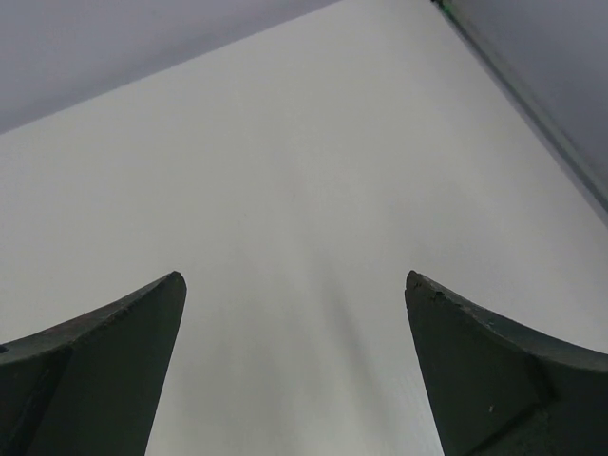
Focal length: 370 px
the spot at pixel 445,128 range from camera = 0.357 m
camera-to-spot at pixel 267,290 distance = 0.324 m
depth reading for the spot at pixel 273,395 = 0.288 m
the spot at pixel 309,189 / the spot at pixel 267,290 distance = 0.104 m
lens-to-spot at pixel 4,260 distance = 0.391 m
